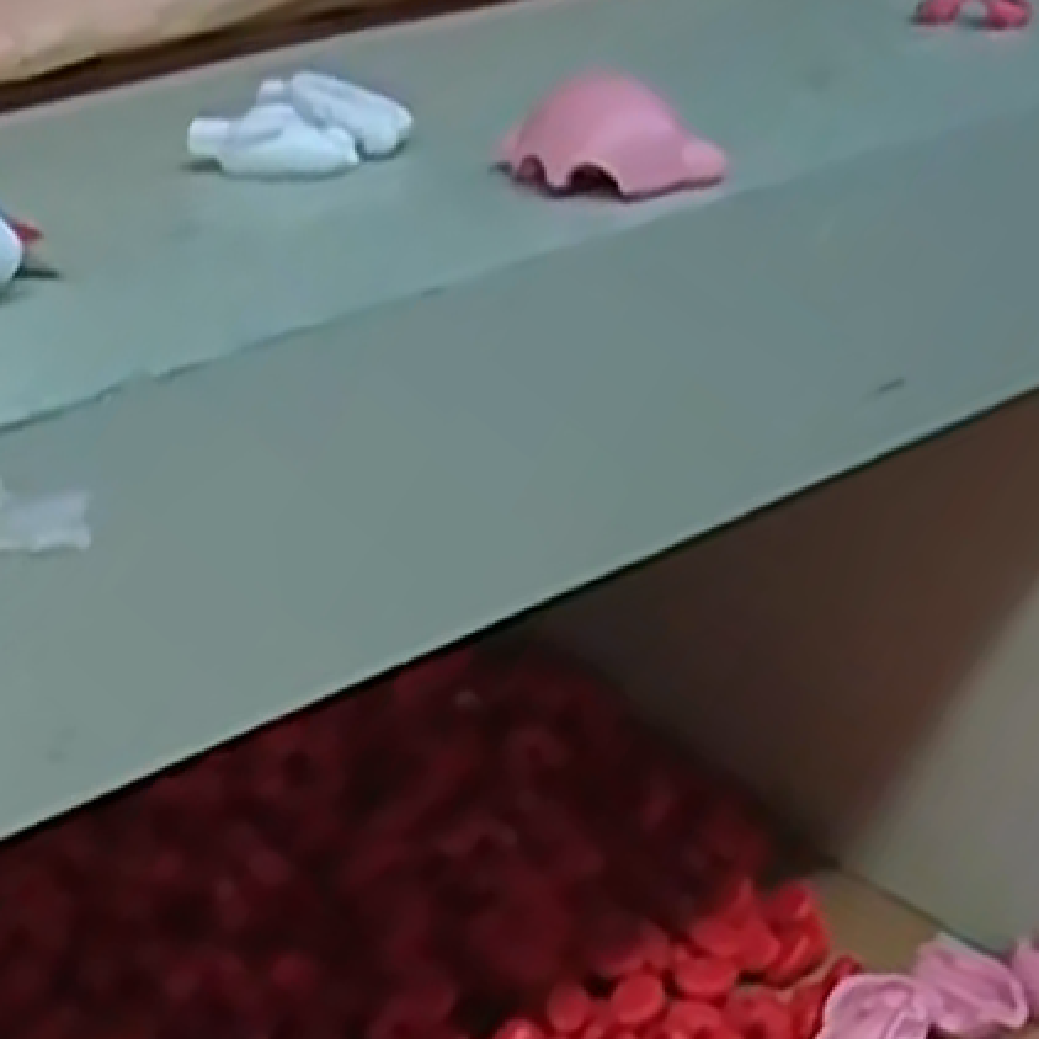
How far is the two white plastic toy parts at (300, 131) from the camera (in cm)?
34.5
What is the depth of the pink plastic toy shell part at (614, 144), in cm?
32.5
